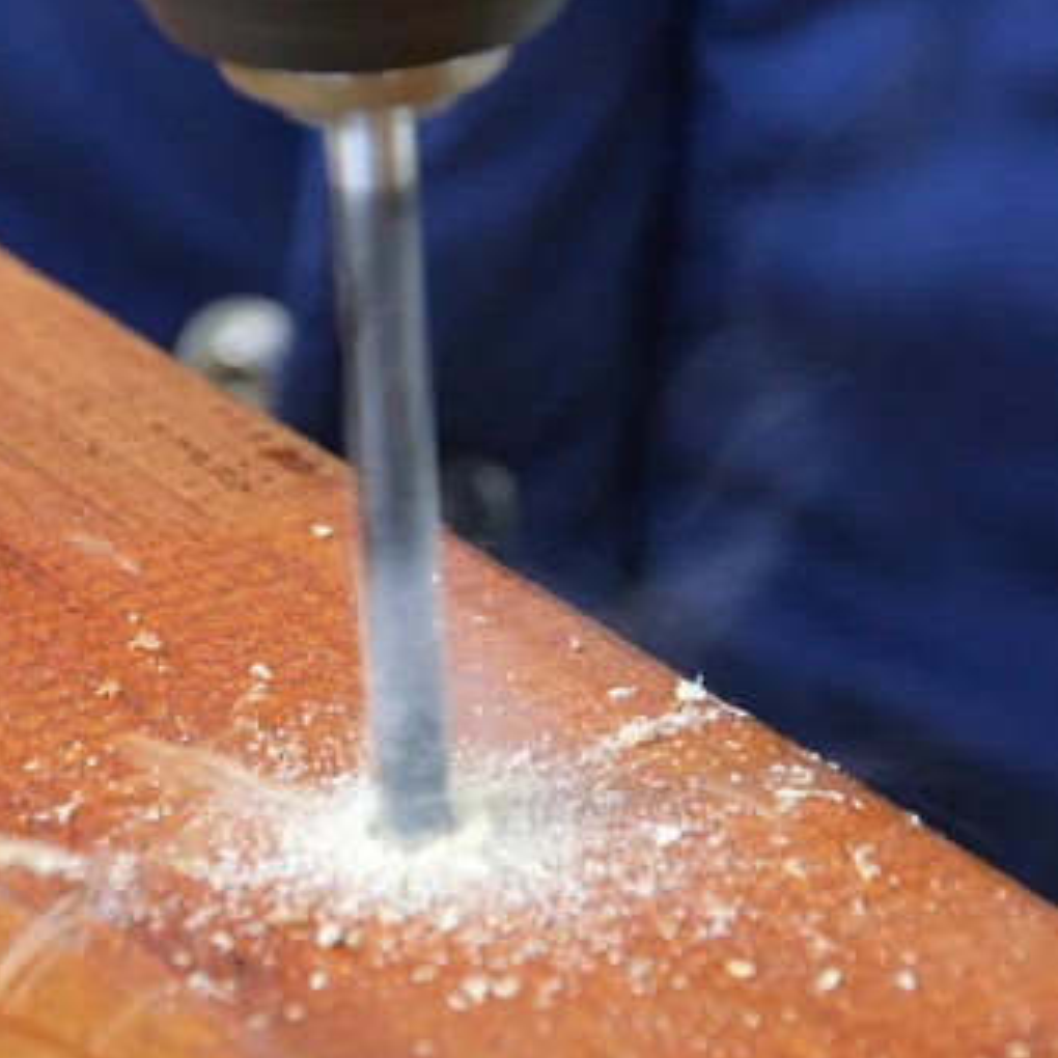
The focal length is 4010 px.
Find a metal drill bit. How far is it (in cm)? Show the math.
Position in the image: (390, 462)
Endpoints: (371, 113), (415, 835)
Apparent span = sqrt((415 - 371)**2 + (835 - 113)**2) = 723 px
Physical span ~ 5.5 cm
Depth = focal length * physical span / apparent span = 4010 * 5.5 / 723 = 30.5 cm
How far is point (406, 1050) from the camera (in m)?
0.309
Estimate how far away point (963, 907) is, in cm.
32.5
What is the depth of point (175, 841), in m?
0.331
